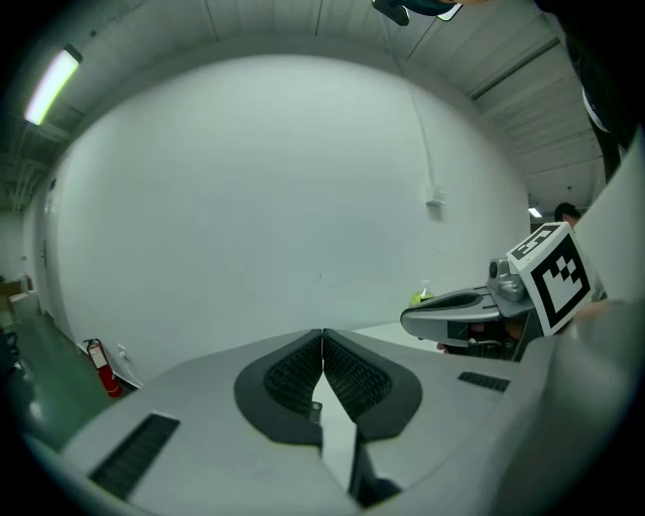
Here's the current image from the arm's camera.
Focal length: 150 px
By my estimate, point (339, 161) is 55 centimeters from the camera.
Measured from the camera, point (345, 247) is 57 centimeters away.
The camera sees point (238, 231) at a depth of 51 centimeters.
The camera is separated from point (327, 187) by 55 centimeters.
Taking depth into account, point (236, 325) and point (345, 247) are 52 centimeters apart.
